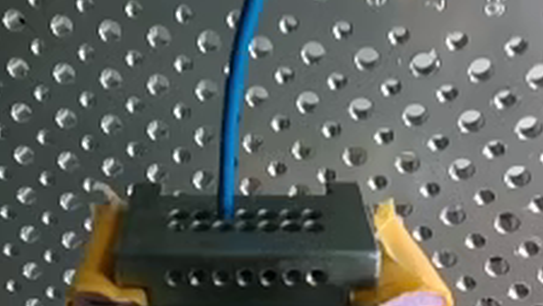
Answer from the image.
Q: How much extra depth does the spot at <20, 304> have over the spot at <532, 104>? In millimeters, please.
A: roughly 78 mm
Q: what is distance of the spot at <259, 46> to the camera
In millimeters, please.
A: roughly 276 mm
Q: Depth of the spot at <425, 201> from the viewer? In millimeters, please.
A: roughly 289 mm
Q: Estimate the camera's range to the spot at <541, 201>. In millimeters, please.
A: roughly 284 mm
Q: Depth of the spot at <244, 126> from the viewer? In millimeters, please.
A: roughly 287 mm
